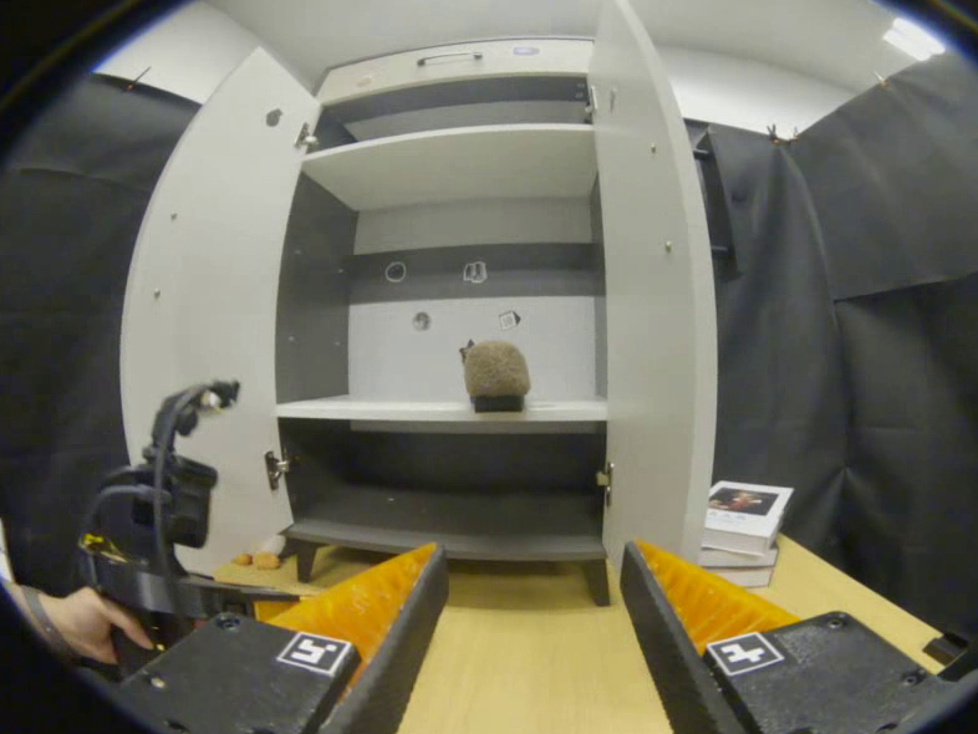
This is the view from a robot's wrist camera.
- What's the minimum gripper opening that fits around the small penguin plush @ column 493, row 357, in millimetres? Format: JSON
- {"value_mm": 70}
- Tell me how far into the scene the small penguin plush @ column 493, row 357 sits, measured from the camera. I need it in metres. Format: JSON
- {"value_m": 0.42}
